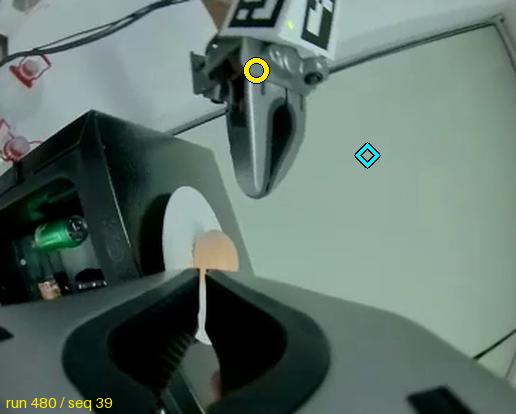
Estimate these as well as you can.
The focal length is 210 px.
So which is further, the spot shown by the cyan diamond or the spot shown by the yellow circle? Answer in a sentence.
Out of the spot shown by the cyan diamond and the spot shown by the yellow circle, the one further from the camera is the spot shown by the cyan diamond.
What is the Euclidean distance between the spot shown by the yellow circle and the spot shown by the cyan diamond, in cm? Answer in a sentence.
The distance of the spot shown by the yellow circle from the spot shown by the cyan diamond is about 75.1 centimeters.
